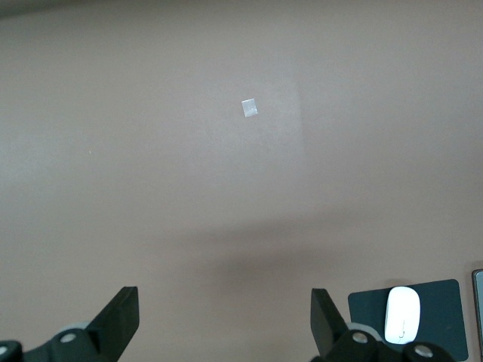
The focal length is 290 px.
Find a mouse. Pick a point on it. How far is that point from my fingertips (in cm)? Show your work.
Where the fingertips would meet: pixel (225, 294), depth: about 16.4 cm
Mouse: pixel (403, 311), depth: about 53.2 cm
Ahead = object depth - fingertip depth = 53.2 - 16.4 = 36.8 cm
Right of the fingertips: about 30.3 cm
Down from the fingertips: about 17.1 cm
Distance = sqrt(ahead^2 + right^2 + down^2) = sqrt(36.8^2 + 30.3^2 + 17.1^2) = 50.6 cm
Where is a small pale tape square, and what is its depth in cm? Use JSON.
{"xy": [249, 105], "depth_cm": 54.2}
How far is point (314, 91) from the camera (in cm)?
53.2
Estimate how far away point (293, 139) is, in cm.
54.2
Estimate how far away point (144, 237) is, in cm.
57.7
